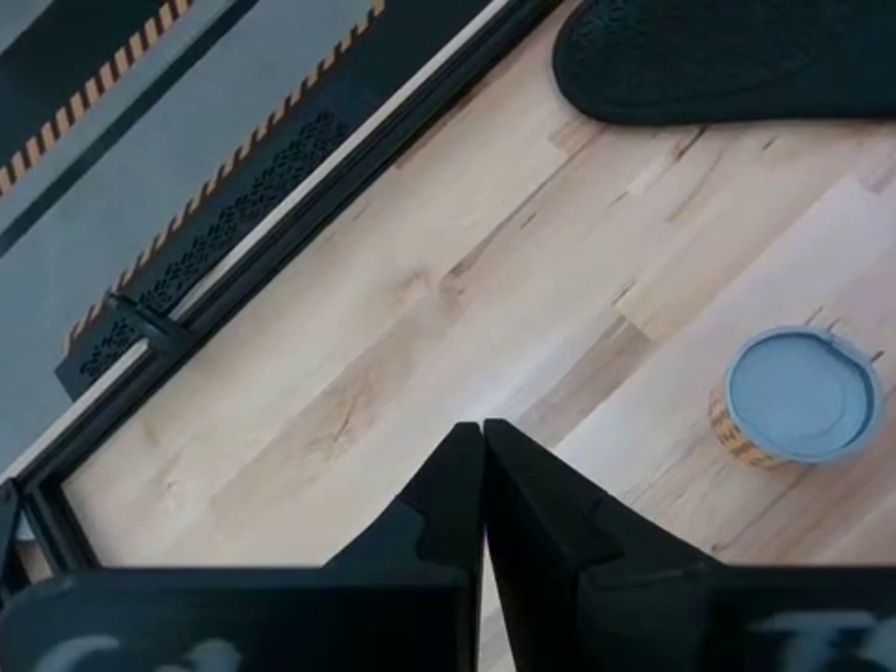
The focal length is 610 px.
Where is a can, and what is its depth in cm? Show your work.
Location: (796, 411)
Edge pixels: (789, 326), (800, 462)
Apparent size = √((800 − 789)² + (462 − 326)²) = 136 px
Physical size ≈ 6.6 cm
Depth = focal length × physical size / apparent size = 610 × 6.6 / 136 = 29.6 cm
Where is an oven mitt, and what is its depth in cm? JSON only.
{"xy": [663, 62], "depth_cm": 39.0}
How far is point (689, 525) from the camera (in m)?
0.33
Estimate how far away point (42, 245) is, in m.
1.83
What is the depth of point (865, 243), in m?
0.34
